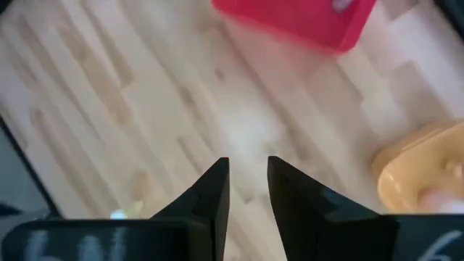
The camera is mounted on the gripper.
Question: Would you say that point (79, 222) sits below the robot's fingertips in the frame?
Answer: yes

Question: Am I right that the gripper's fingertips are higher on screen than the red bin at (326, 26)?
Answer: no

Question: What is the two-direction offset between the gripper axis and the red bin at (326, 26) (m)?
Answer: right by 0.123 and up by 0.075

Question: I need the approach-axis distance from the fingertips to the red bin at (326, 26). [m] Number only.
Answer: 0.264

